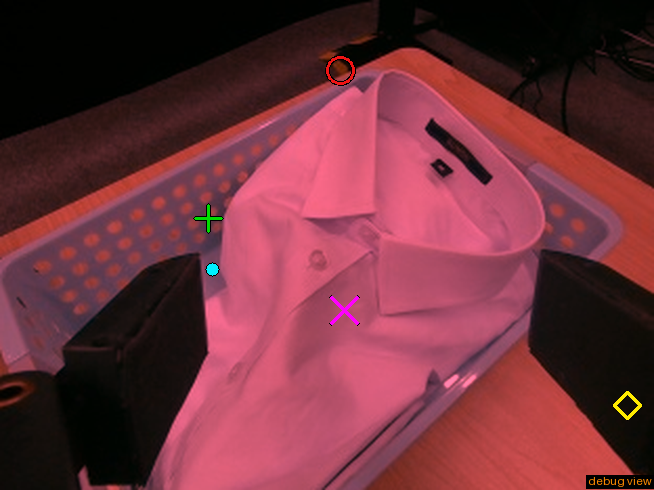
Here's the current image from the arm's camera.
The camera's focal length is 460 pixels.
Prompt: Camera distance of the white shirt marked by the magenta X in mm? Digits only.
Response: 261

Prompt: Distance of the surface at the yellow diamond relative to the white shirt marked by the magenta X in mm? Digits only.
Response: 195

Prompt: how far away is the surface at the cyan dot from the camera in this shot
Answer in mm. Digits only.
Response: 337

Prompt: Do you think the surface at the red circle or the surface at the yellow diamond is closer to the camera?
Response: surface at the yellow diamond

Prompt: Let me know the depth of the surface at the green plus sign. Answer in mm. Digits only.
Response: 324

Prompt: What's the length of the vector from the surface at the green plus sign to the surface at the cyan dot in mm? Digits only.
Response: 39

